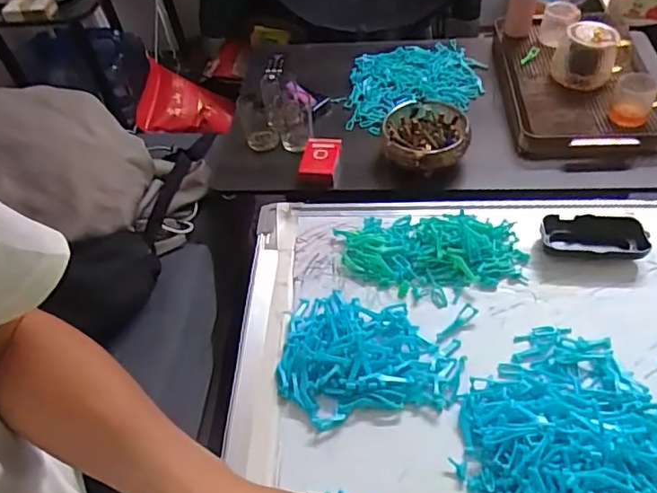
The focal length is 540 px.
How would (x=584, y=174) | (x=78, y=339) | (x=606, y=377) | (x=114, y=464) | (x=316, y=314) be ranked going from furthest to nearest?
(x=584, y=174) → (x=316, y=314) → (x=606, y=377) → (x=78, y=339) → (x=114, y=464)

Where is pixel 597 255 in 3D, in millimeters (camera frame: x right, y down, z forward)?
(291, 10, 579)

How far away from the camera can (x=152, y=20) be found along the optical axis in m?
1.858

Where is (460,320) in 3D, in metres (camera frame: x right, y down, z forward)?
(0.133, 0.074, 0.544)

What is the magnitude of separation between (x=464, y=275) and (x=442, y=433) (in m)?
0.171

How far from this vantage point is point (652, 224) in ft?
1.991

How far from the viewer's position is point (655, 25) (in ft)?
4.573

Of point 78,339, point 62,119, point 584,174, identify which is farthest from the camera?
point 62,119

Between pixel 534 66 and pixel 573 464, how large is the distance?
30.67 inches

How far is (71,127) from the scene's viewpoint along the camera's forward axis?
3.055 ft

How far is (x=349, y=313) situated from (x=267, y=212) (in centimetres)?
18.4

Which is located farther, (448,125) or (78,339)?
(448,125)

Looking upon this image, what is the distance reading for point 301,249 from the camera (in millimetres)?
631

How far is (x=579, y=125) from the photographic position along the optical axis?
0.872 m

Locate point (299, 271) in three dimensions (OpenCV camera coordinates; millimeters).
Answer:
(-32, 28, 604)

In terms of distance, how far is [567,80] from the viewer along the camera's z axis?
0.914 m

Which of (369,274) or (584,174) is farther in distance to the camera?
(584,174)

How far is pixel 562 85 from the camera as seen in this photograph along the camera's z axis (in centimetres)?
91.9

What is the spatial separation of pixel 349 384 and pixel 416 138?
1.625 ft

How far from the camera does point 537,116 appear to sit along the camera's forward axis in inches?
35.26

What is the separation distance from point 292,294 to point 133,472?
26.1cm

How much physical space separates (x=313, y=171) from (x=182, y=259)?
0.264m

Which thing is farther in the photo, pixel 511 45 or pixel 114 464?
pixel 511 45
